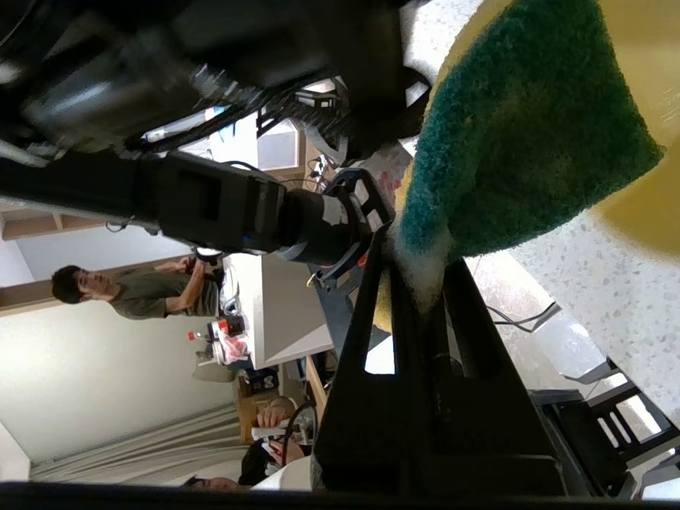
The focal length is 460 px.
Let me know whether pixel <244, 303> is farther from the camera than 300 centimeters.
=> no
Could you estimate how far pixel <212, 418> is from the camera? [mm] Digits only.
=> 4526
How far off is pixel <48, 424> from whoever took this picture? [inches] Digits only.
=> 152.1
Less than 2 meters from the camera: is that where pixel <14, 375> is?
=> no
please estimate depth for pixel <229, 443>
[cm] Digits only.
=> 434.2
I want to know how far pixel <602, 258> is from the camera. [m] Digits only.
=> 0.233
